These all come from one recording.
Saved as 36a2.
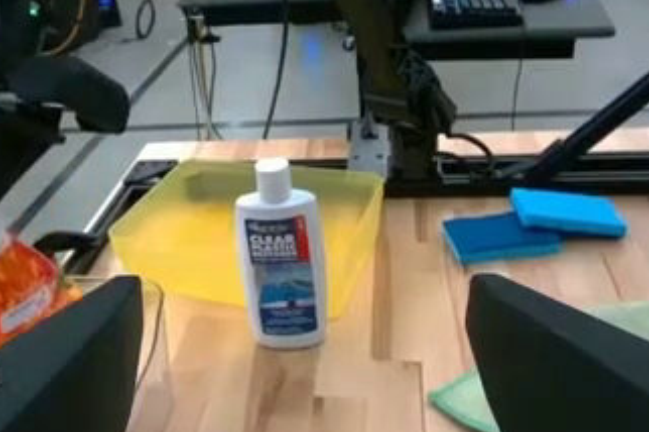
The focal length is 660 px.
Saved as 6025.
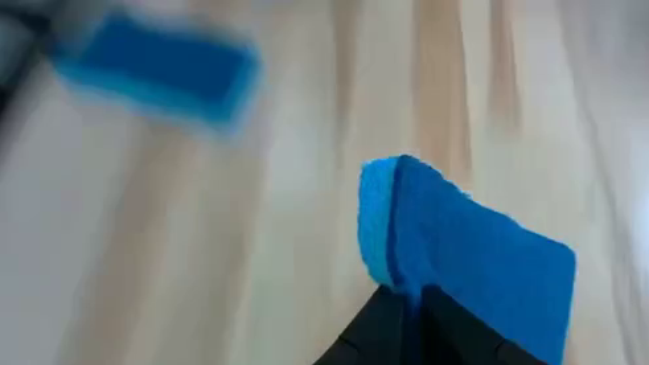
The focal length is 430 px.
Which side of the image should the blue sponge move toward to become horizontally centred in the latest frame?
right
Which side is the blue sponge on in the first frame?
right
